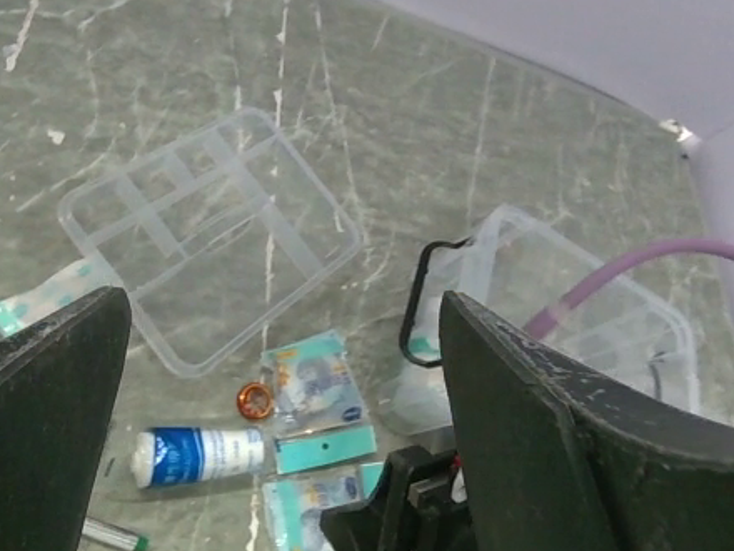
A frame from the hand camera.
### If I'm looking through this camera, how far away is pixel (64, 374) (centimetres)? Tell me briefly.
I'd say 10.9 cm.

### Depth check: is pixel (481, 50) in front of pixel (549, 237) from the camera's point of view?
no

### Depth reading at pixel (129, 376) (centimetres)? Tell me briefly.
That's 43.9 cm.

